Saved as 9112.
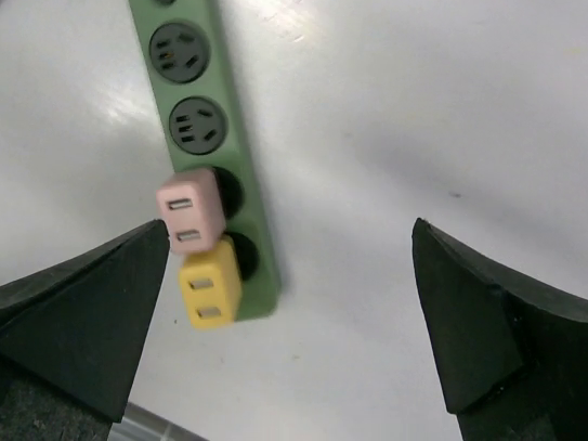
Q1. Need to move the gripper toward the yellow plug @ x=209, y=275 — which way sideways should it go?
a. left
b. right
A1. a

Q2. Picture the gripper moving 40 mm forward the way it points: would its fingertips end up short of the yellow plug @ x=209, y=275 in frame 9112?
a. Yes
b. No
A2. b

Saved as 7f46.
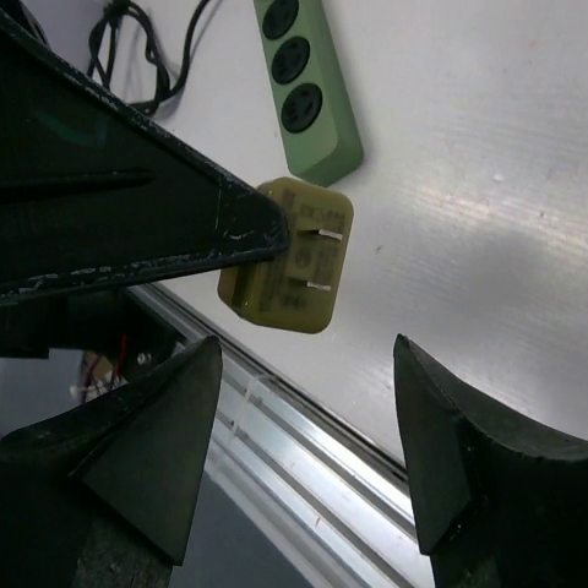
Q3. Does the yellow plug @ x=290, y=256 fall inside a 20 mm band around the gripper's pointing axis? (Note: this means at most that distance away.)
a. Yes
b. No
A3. b

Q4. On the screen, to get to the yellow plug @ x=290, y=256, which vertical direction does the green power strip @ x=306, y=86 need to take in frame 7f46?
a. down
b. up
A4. a

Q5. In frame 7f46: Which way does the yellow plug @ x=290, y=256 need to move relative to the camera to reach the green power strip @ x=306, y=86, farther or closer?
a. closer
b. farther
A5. b

